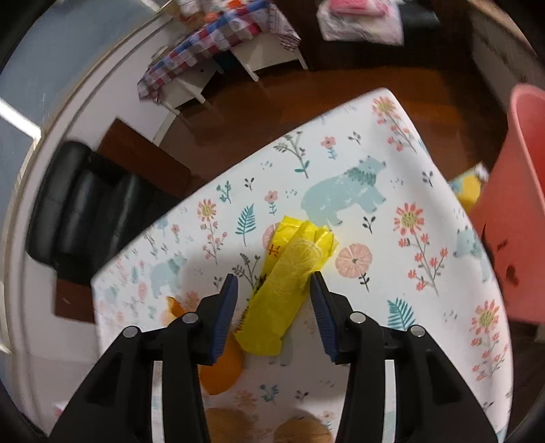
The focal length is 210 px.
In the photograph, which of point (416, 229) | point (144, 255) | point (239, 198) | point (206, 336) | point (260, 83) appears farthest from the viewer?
point (260, 83)

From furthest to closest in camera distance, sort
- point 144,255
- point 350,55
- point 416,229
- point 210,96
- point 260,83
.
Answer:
1. point 210,96
2. point 260,83
3. point 350,55
4. point 144,255
5. point 416,229

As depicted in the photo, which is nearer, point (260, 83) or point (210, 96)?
point (260, 83)

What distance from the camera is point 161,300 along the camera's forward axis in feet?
0.622

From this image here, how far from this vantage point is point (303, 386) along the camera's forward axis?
0.108m

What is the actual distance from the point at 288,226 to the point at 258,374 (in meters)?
0.111

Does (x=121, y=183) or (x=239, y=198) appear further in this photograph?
(x=121, y=183)

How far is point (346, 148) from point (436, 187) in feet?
0.238

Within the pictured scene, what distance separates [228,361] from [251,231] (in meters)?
0.100

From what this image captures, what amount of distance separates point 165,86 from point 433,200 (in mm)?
1854

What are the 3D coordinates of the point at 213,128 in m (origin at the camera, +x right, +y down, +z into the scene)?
(-0.380, -0.607, 1.193)

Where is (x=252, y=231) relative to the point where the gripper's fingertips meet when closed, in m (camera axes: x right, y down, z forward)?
(-0.017, -0.031, 0.034)

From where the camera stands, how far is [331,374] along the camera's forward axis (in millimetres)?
104

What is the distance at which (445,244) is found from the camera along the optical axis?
93 millimetres

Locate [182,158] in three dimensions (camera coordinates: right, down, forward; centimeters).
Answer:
(-59.6, -43.6, 124.1)

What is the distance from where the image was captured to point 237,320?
0.478ft

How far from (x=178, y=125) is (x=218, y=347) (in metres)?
1.853

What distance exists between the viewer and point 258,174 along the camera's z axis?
6.71 inches

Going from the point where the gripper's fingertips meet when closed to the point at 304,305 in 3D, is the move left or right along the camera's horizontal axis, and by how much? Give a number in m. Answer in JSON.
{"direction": "right", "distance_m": 0.019}

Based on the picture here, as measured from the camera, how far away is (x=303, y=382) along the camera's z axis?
0.359ft

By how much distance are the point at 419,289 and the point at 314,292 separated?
65mm

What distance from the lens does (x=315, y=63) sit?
88.6cm

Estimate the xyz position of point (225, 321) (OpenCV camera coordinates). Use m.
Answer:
(-0.022, 0.044, 0.088)

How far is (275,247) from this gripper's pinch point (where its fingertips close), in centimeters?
2.3

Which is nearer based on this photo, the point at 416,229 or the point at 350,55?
the point at 416,229

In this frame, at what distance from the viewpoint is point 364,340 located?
0.064 m

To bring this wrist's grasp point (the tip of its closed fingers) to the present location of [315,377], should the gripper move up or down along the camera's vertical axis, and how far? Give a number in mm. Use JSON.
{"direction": "down", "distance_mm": 62}
